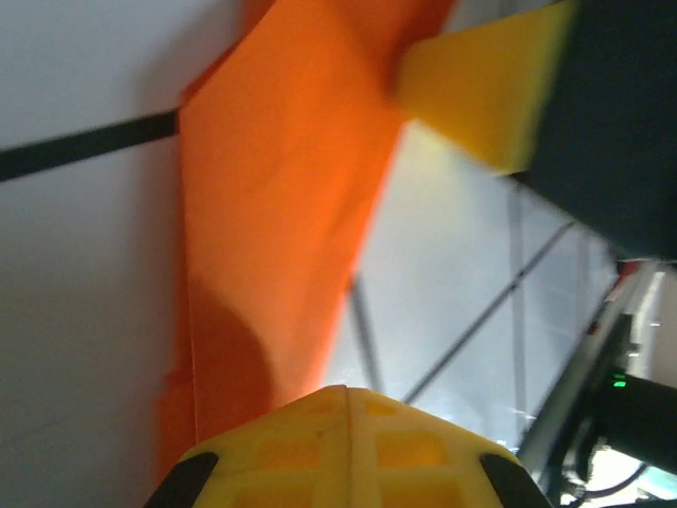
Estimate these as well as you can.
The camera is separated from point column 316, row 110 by 0.09 m.
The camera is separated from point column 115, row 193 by 0.07 m.
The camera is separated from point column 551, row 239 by 0.22 m.
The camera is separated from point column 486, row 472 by 0.06 m.
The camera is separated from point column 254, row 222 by 0.08 m.
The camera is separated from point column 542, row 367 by 0.24 m.
